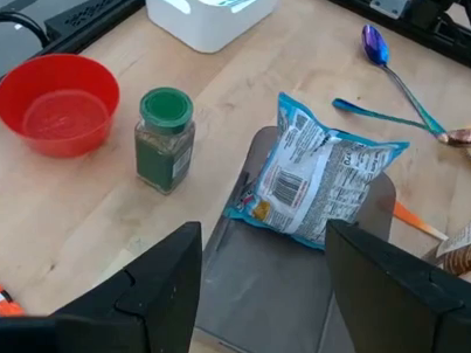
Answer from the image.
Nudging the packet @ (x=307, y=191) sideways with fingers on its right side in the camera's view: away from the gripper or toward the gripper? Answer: Toward the gripper
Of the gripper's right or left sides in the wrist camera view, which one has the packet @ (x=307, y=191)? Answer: Right
